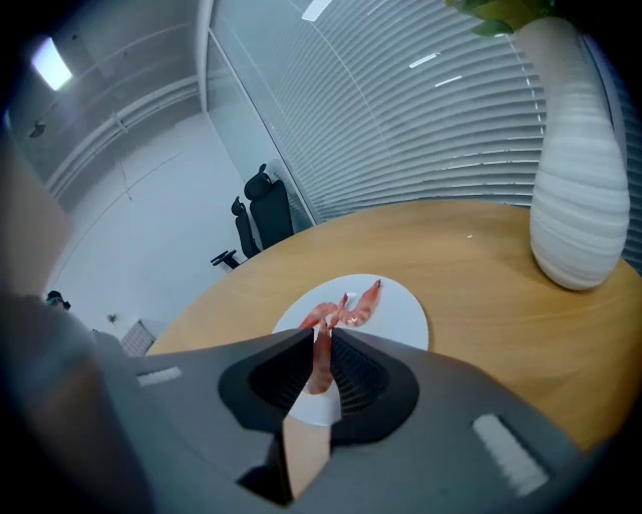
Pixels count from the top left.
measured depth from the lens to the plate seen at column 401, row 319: 11 cm.
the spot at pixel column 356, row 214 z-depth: 48 cm.
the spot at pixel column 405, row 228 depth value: 26 cm.
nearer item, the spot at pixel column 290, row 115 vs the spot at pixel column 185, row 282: The spot at pixel column 290, row 115.
